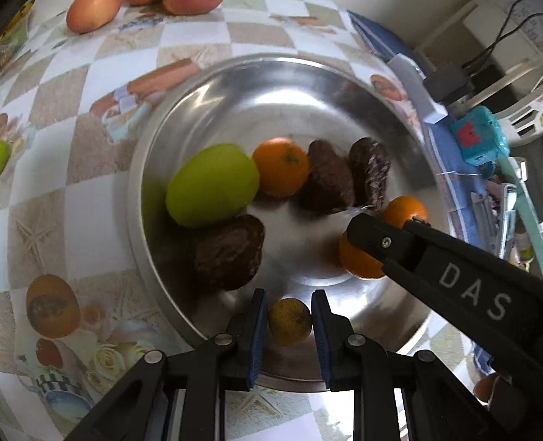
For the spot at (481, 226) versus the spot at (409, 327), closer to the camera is the spot at (409, 327).
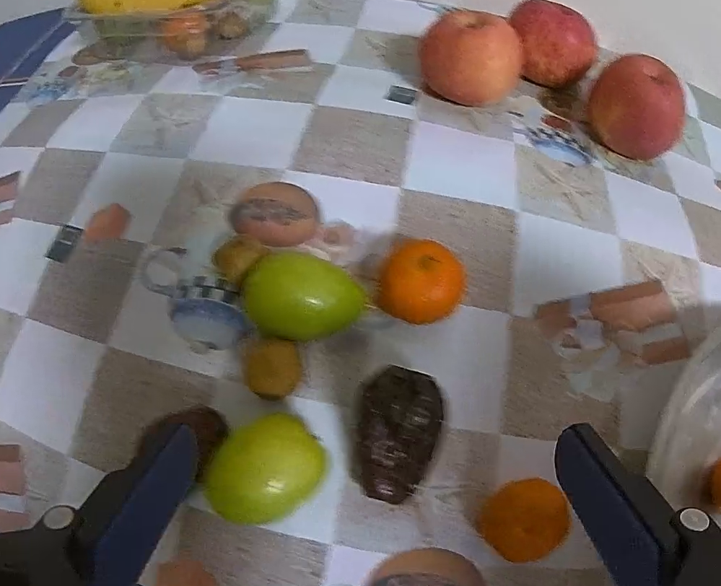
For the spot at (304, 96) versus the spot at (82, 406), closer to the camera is the spot at (82, 406).
